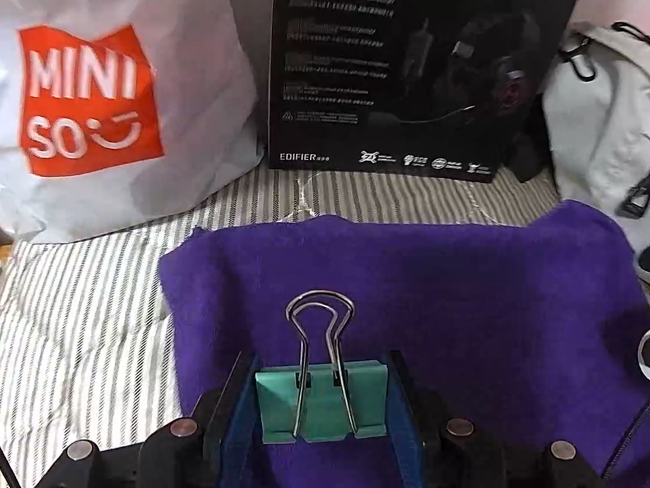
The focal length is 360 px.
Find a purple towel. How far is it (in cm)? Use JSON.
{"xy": [524, 325], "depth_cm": 21.7}
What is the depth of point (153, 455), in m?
0.062
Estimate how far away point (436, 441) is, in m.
0.069
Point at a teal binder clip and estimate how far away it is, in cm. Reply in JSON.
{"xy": [330, 401], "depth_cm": 10.3}
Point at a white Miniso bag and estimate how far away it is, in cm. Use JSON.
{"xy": [101, 86], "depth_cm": 12.2}
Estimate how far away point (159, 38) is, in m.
0.112
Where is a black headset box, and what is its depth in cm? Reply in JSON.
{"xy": [424, 10], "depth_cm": 17.4}
